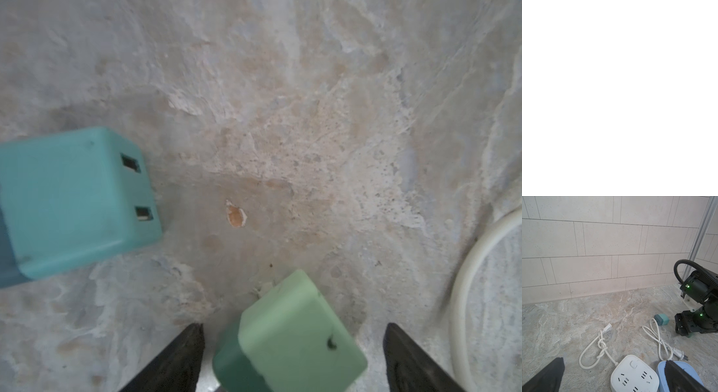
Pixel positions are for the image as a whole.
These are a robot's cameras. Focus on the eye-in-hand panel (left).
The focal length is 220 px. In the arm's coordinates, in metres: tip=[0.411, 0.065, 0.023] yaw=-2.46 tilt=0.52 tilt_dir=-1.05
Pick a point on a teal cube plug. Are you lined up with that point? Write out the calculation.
Teal cube plug: at (71, 203)
Spot straight below the gripper: (285, 337)
Error right in the picture: about -0.069 m
Error up in the picture: about 0.052 m
Picture right, in the arm's axes = (cos(yaw), sin(yaw)) = (cos(-2.46), sin(-2.46)) = (-0.777, -0.630)
Picture up, in the arm's axes = (-sin(yaw), cos(yaw)) = (0.630, -0.777)
Move = error right * picture right + error up * picture up = -0.069 * (-0.777, -0.630) + 0.052 * (0.630, -0.777) = (0.086, 0.003) m
New position = tip + move = (0.411, 0.065) + (0.086, 0.003) = (0.497, 0.068) m
Length of the move = sqrt(0.086^2 + 0.003^2) = 0.086 m
Lined up (within 0.02 m)? 0.086 >= 0.02, so no
